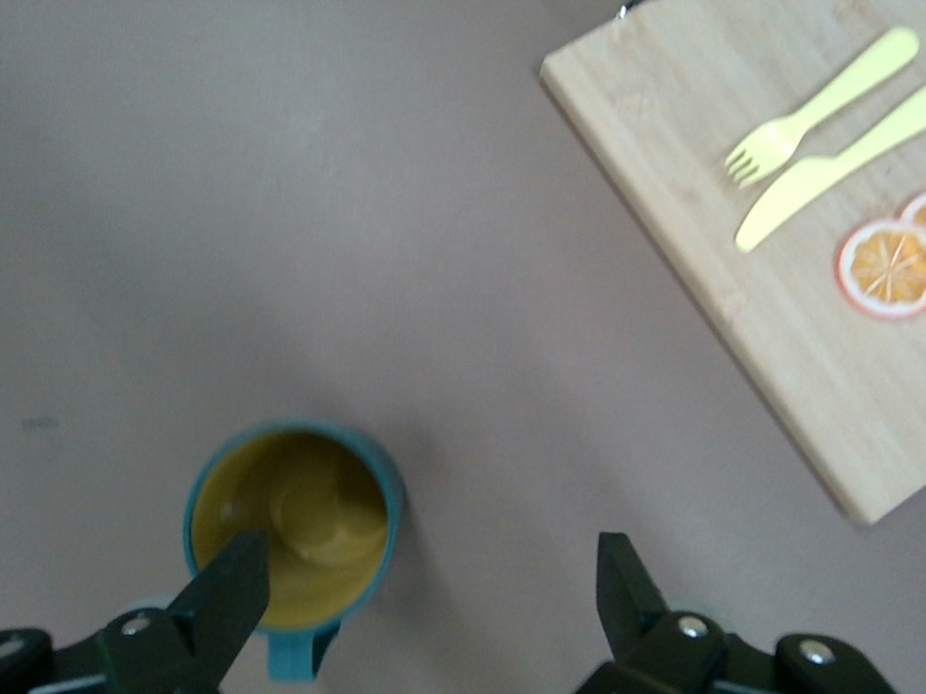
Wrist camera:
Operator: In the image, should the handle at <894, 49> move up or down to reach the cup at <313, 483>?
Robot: down
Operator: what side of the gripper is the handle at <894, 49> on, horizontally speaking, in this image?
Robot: right
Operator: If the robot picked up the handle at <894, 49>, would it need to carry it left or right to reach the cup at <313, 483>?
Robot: left
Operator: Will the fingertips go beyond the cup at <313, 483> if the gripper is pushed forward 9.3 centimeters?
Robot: nope
